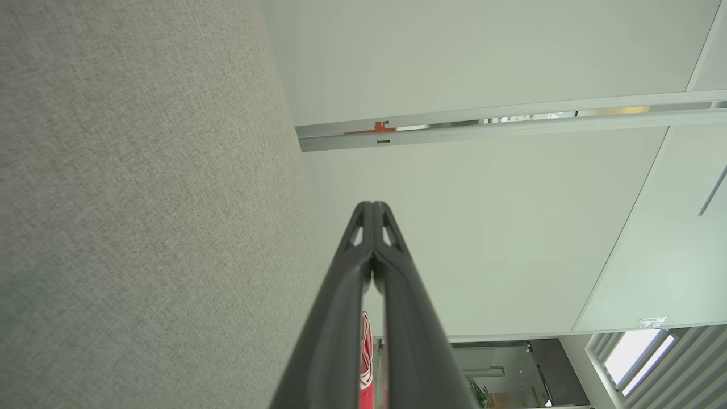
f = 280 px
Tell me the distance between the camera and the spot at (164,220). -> ~6.7 inches.
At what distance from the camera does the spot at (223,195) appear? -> ~8.9 inches.
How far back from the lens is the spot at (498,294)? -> ~40.7 inches.
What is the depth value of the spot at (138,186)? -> ~6.1 inches.
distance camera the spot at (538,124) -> ~27.0 inches.
